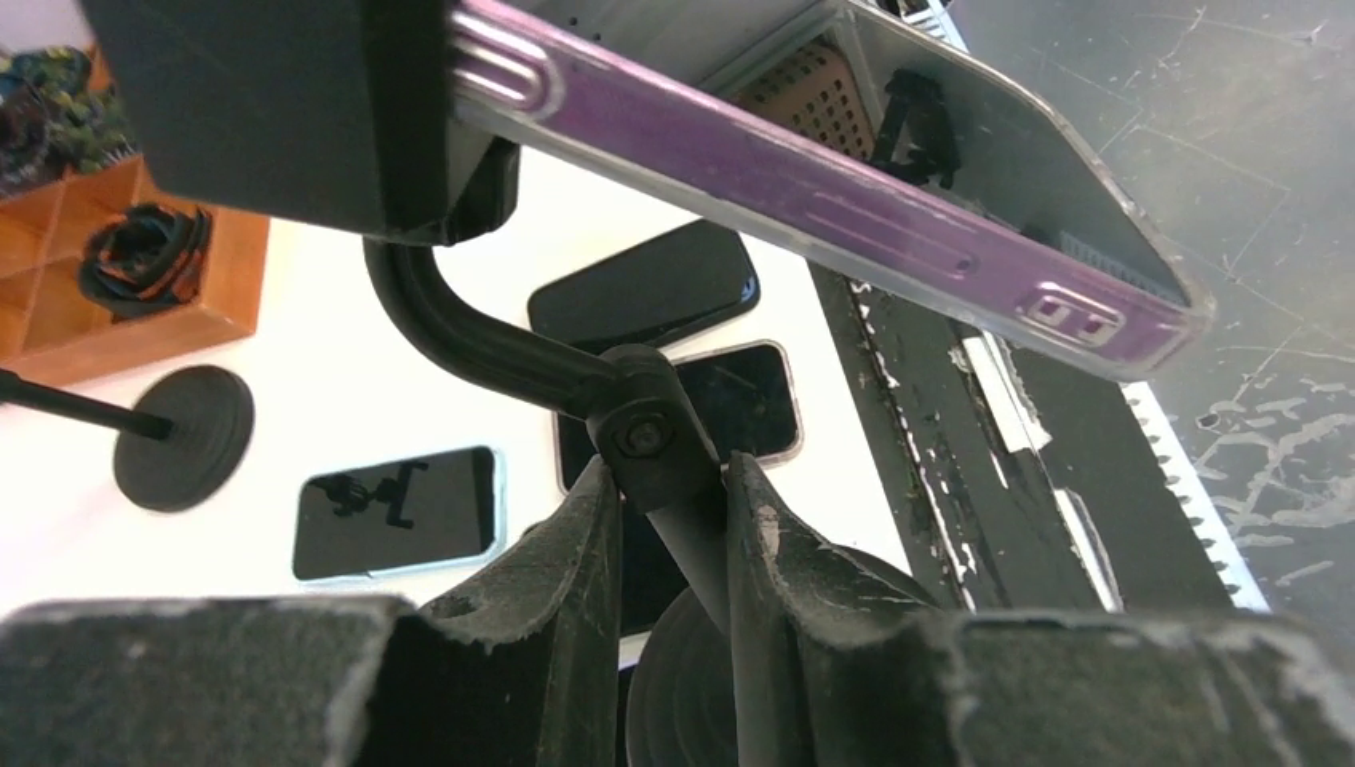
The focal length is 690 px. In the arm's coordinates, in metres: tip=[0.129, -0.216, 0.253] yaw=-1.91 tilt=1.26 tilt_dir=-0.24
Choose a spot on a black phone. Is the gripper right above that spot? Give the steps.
Black phone: at (735, 382)
Spot straight below the gripper: (679, 471)
Gap right in the image ≈ -0.038 m (as if seen from straight overhead; perspective puts the point's pixel right of the landing spot)
Gap up in the image ≈ 0.114 m
Image right, in the arm's axes = (cos(yaw), sin(yaw)) = (cos(-1.91), sin(-1.91)) = (-0.333, -0.943)
Image up, in the arm's axes = (-sin(yaw), cos(yaw)) = (0.943, -0.333)
Move = gap right × image right + gap up × image up = -0.038 × (-0.333, -0.943) + 0.114 × (0.943, -0.333) = (0.120, -0.002) m
Goal = tip + move = (0.129, -0.216) + (0.120, -0.002) = (0.249, -0.218) m
Distance to move = √(0.120² + (-0.002)²) = 0.120 m
Lined up (within 0.02 m)? 0.120 ≥ 0.02, so no
